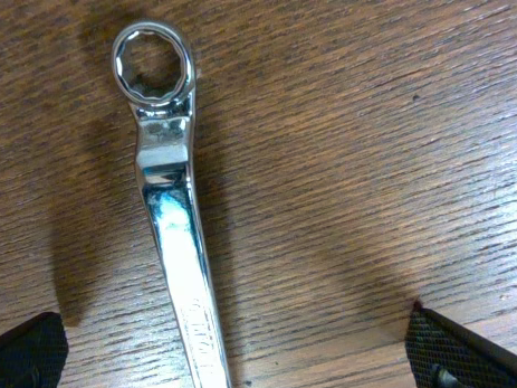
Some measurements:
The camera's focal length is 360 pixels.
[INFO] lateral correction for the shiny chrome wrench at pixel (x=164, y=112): left
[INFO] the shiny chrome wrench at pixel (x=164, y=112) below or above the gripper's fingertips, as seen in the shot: above
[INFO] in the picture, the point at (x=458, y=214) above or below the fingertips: above
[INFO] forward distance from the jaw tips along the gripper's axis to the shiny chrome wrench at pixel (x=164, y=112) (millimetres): 5
